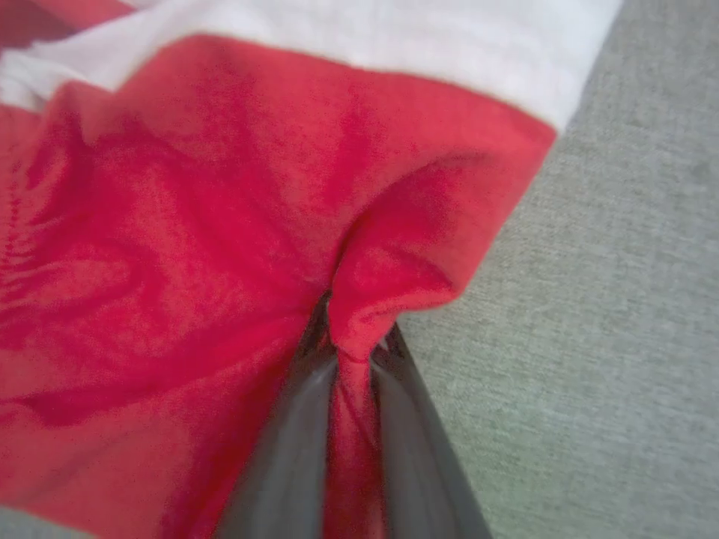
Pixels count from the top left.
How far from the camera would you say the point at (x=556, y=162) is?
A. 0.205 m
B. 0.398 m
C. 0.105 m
C
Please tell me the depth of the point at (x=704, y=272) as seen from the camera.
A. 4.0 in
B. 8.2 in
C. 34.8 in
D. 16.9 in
A
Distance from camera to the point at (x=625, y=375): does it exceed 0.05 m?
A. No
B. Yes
B
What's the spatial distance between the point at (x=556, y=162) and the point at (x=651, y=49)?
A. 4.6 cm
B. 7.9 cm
A
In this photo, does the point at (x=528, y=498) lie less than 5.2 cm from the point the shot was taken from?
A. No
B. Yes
A
